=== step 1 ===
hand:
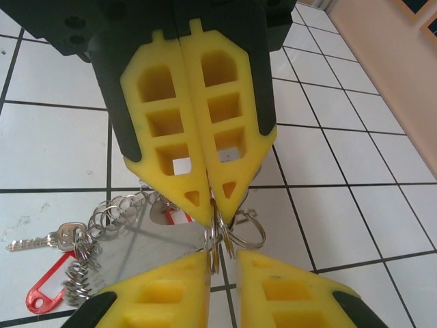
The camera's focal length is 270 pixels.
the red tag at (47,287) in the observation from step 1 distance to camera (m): 0.197
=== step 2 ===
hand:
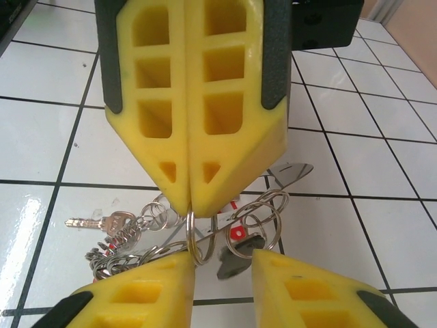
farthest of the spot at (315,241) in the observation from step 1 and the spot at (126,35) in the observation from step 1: spot at (315,241) in the observation from step 1
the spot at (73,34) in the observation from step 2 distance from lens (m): 0.360
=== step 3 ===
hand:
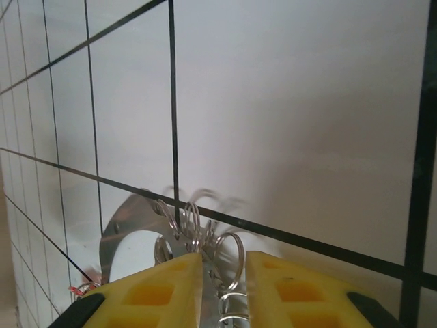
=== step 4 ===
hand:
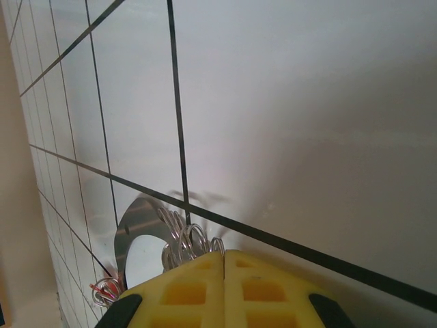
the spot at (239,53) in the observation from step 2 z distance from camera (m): 0.067
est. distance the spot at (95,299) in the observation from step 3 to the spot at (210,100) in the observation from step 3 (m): 0.082
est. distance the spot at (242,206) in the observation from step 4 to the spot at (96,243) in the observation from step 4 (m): 0.227
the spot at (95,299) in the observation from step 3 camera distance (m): 0.062
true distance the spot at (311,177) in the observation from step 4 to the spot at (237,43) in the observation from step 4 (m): 0.046
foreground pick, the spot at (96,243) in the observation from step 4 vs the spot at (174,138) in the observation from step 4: spot at (174,138) in the observation from step 4
